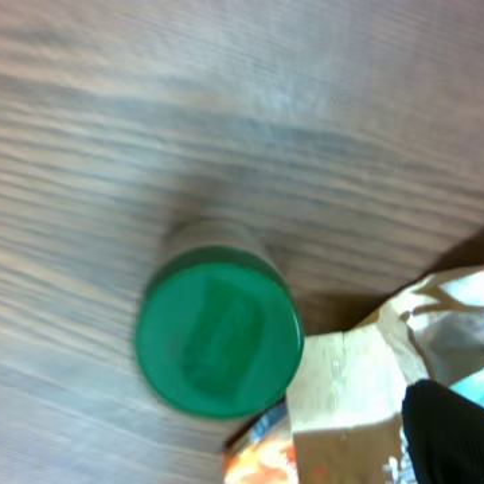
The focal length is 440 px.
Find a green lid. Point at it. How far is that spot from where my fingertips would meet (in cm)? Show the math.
Where the fingertips would meet: pixel (195, 400), depth ≈ 9.5 cm
Green lid: pixel (217, 338), depth ≈ 16.4 cm
Forward = object depth − fingertip depth = 16.4 − 9.5 = 6.9 cm
Right of the fingertips ≈ 0.8 cm
Down from the fingertips ≈ 0.2 cm
Total distance = √(forward² + right² + down²) = √(6.9² + 0.8² + 0.2²) = 6.9 cm
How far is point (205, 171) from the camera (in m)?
0.23
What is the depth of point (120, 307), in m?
0.25
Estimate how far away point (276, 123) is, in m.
0.22
